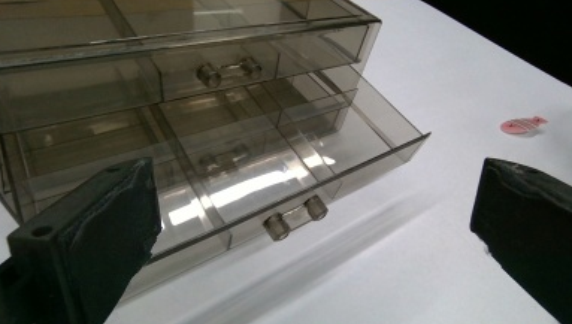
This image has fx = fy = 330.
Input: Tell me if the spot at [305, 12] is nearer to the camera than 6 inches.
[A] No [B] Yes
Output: A
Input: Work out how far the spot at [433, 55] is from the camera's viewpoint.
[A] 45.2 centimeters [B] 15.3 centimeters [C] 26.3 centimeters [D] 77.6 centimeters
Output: A
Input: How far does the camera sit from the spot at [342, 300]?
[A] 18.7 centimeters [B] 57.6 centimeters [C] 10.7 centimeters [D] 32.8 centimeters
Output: A
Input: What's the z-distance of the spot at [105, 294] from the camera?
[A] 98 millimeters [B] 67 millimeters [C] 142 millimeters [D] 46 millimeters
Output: B
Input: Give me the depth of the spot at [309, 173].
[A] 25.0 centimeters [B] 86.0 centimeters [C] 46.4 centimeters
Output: A
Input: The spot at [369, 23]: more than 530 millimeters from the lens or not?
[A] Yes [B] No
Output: B
